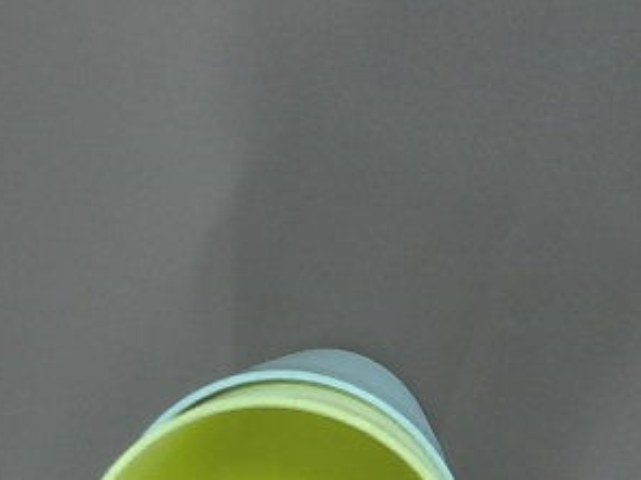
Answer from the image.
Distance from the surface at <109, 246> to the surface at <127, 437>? About 57 mm.
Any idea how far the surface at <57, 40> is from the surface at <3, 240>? About 63 mm.
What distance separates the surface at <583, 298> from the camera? About 290 mm.
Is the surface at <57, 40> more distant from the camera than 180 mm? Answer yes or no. Yes.
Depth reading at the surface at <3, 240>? About 308 mm.
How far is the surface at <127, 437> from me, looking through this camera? About 308 mm.
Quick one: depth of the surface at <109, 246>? About 304 mm.
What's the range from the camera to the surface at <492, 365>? About 294 mm.
